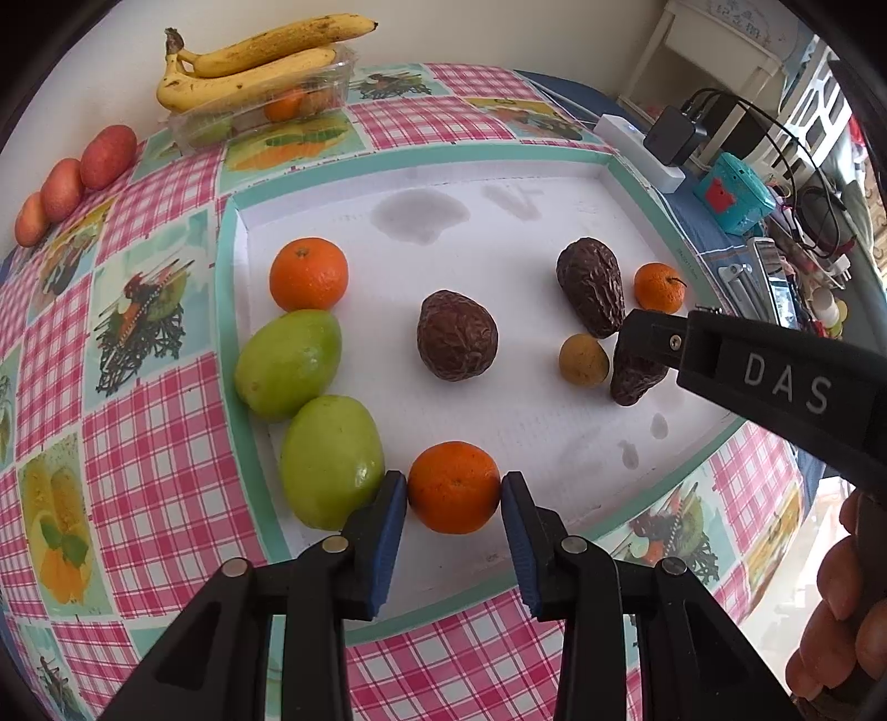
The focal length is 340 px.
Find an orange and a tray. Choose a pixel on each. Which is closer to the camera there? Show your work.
Orange: at (454, 484), depth: about 11.2 cm
Tray: at (478, 221), depth: about 19.2 cm
Compare the depths: 11.2 < 19.2
Answer: orange
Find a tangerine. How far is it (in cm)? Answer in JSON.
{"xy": [660, 286], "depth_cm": 17.1}
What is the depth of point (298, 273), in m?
0.130
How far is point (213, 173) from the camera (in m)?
0.177
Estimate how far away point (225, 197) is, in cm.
17.1
